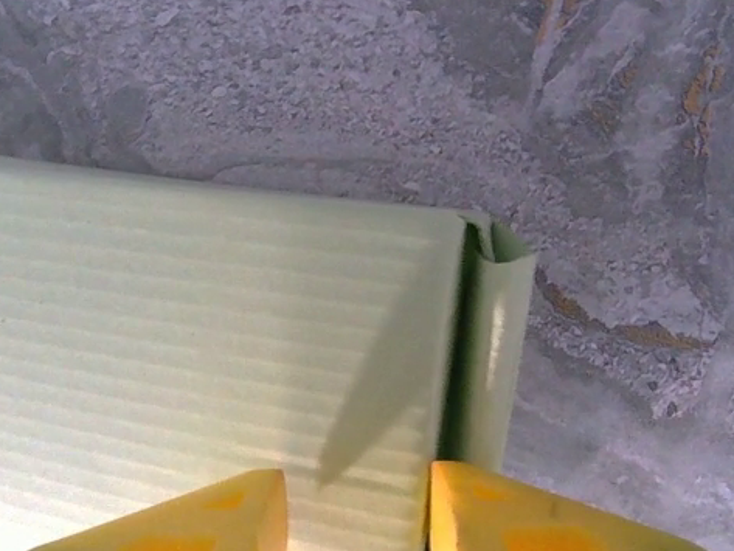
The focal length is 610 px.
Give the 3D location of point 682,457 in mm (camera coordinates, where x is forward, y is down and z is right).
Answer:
(136, 40, 70)

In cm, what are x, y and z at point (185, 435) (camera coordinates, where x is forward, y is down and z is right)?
(11.3, 3.0, -3.4)

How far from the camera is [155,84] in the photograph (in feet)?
0.451

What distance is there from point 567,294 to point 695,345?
2.9 cm

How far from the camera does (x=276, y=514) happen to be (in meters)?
0.085

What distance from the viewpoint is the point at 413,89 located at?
0.129m

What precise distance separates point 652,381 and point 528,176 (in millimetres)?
53

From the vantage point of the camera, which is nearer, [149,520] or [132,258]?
[149,520]

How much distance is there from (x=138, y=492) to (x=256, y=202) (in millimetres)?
60

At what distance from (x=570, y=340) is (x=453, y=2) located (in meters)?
0.076

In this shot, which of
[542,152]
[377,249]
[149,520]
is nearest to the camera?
[149,520]

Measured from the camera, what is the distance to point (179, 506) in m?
0.077

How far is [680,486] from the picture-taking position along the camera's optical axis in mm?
138

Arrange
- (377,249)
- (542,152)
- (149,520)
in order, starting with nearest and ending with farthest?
1. (149,520)
2. (377,249)
3. (542,152)

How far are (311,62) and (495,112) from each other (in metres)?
0.041

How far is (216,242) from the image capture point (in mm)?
111

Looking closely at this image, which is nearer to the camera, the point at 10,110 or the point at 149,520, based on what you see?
the point at 149,520

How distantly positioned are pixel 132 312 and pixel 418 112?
7.1cm

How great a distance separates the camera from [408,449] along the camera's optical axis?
10.5 centimetres

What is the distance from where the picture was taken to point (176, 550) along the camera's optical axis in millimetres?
70

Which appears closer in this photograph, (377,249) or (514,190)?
(377,249)

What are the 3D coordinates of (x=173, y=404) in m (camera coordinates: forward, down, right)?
(0.113, 0.024, -0.037)

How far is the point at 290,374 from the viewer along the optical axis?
10.9 cm
